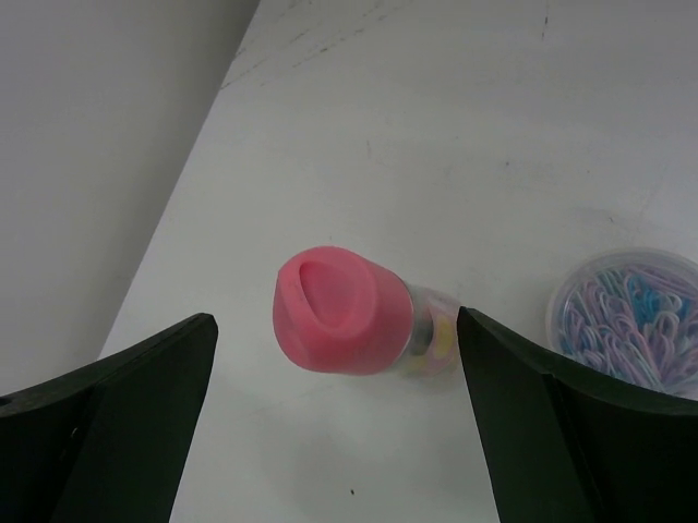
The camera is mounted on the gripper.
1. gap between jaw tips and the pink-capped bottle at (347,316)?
roughly 1.6cm
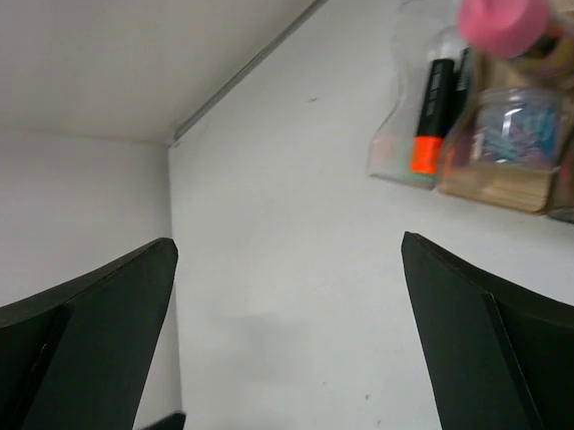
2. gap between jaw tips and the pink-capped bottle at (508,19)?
roughly 17.2cm
